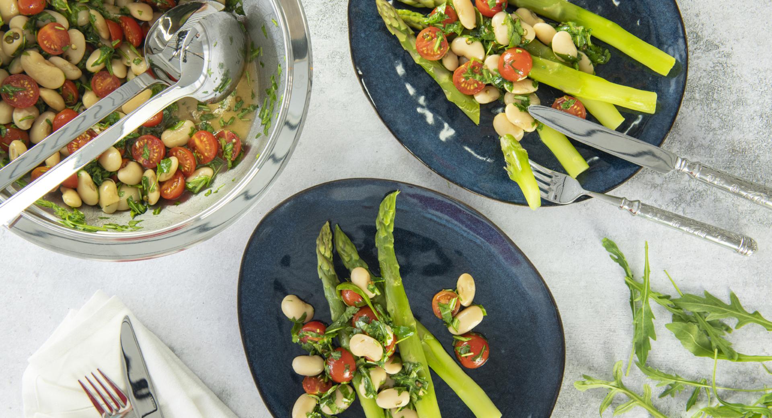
What does the asparagus stalk at (591, 85) measure across? Measure in mm. Answer in JSON.
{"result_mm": 18}

Whats the length of the silver dinner fork at (689, 226)
Measure in mm. Answer in JSON.
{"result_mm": 186}

What's the range from the camera to the asparagus stalk at (591, 85)? Measure in mm. Answer in JSON.
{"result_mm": 483}

